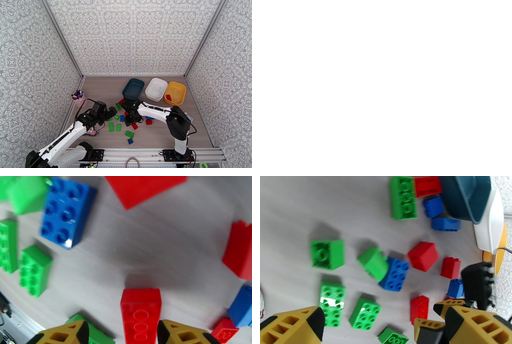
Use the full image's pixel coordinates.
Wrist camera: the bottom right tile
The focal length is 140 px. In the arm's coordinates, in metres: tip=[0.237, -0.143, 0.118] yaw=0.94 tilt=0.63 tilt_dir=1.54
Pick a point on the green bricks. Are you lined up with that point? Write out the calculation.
Green bricks: at (365, 312)
Spot straight below the gripper: (337, 276)
Error right in the picture ~ 0.030 m
Error up in the picture ~ -0.057 m
Picture right, in the arm's axes = (cos(yaw), sin(yaw)) = (cos(0.94), sin(0.94)) = (0.590, 0.808)
Picture up, in the arm's axes = (-sin(yaw), cos(yaw)) = (-0.808, 0.590)
Move = error right * picture right + error up * picture up = 0.030 * (0.590, 0.808) + (-0.057) * (-0.808, 0.590) = (0.064, -0.009) m
Goal = tip + move = (0.237, -0.143) + (0.064, -0.009) = (0.301, -0.152) m
Length of the move = sqrt(0.064**2 + (-0.009)**2) = 0.065 m
Lined up (within 0.02 m)? 0.065 >= 0.02, so no
